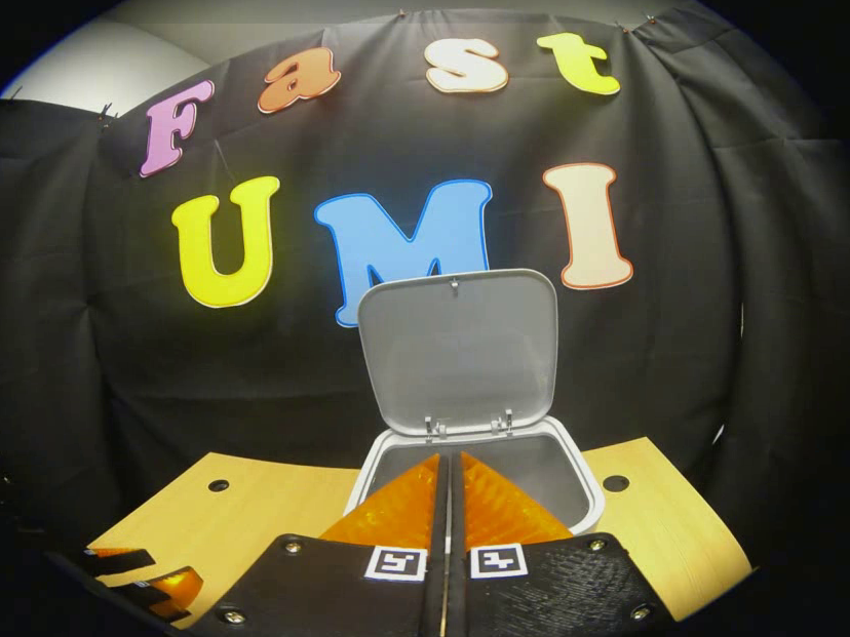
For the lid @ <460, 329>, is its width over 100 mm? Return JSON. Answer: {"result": true}
